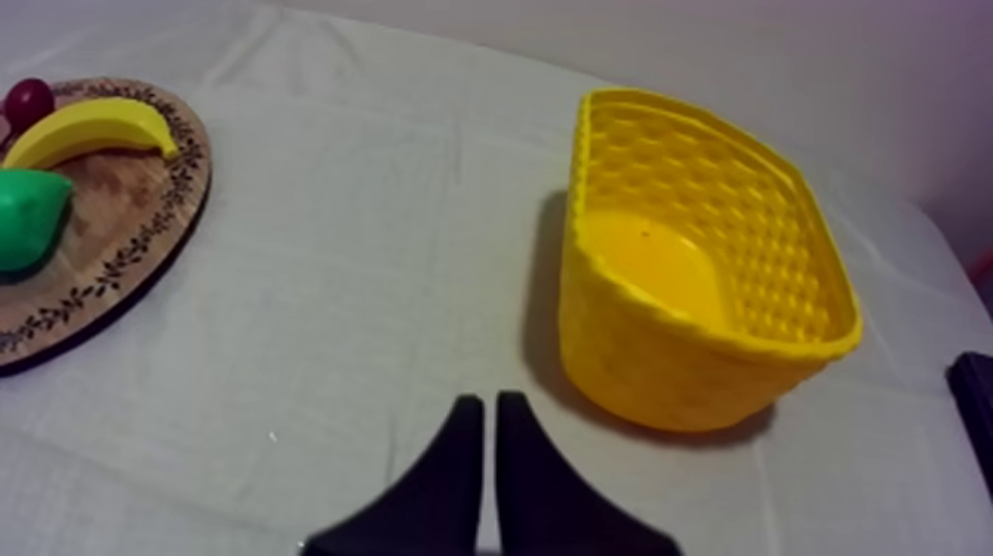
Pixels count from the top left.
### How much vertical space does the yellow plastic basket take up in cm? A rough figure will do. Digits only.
10

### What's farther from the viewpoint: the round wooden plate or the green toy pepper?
round wooden plate

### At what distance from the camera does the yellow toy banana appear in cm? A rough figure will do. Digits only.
32

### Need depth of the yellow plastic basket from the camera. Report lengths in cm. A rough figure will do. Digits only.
42

